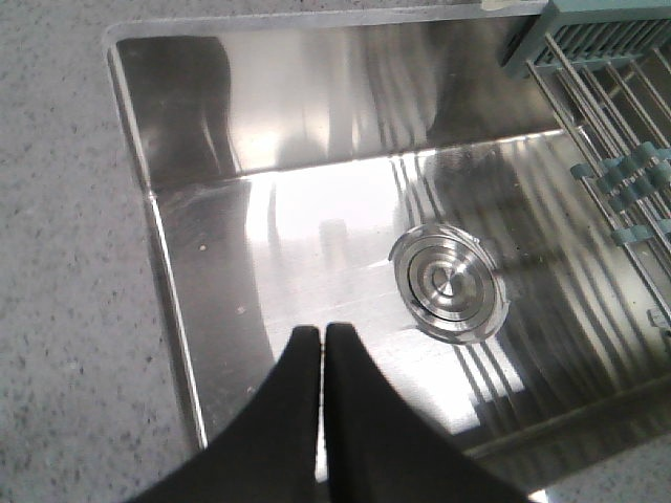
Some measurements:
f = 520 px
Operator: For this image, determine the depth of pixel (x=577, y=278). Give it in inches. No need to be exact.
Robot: Looks like 24 in.
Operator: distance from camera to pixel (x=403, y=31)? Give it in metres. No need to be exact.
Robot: Pixel (x=403, y=31) sits about 0.45 m away.
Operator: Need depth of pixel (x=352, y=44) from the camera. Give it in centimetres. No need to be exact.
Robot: Roughly 45 cm from the viewpoint.
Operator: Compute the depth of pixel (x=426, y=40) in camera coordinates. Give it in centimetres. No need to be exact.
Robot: About 47 cm from the camera.
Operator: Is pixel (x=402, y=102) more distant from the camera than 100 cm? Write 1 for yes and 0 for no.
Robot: 0
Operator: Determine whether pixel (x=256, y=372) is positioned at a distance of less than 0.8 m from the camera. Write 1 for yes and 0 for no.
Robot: 1
